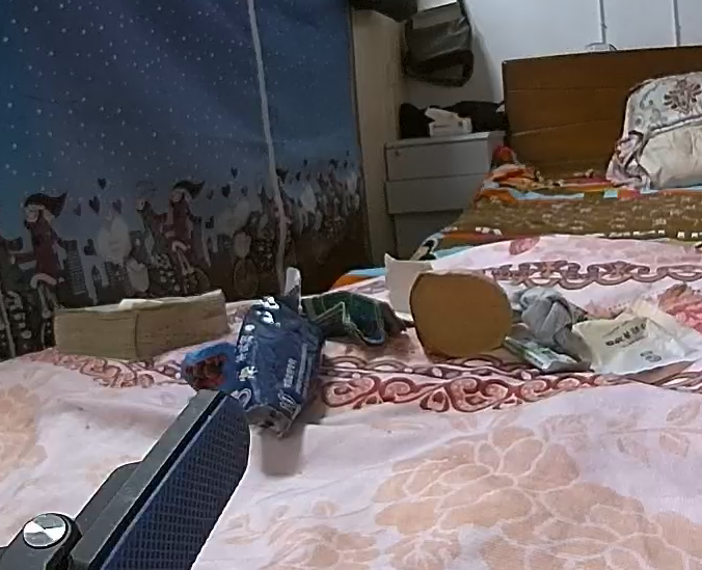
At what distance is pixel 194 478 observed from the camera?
0.328 feet

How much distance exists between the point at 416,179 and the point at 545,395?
7.242 ft

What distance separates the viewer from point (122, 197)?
1049 mm

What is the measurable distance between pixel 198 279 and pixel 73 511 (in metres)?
1.042

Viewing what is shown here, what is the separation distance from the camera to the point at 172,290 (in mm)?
1167

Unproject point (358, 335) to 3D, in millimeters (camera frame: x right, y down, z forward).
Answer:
(4, 29, 363)

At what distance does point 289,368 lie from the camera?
0.289 metres

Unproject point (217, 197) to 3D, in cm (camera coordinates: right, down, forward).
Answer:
(-28.0, -17.2, 130.2)

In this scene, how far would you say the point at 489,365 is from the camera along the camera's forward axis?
30.2 centimetres

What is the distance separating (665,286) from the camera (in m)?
0.368

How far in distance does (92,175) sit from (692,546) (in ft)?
3.345

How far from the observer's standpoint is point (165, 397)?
1.068 feet

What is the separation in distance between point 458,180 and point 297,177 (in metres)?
0.912

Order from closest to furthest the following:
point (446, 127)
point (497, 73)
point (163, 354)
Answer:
point (163, 354) < point (446, 127) < point (497, 73)

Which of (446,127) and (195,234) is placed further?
(446,127)

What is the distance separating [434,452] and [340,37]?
6.360 feet

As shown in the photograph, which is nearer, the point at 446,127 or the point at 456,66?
the point at 446,127

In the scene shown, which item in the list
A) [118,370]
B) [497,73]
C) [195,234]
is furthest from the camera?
[497,73]

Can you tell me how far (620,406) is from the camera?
220mm

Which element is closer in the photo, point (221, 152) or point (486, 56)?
point (221, 152)

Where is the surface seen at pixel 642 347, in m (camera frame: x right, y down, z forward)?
(0.144, 0.034, 0.297)

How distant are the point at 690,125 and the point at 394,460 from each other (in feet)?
7.075

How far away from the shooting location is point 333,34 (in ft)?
6.302
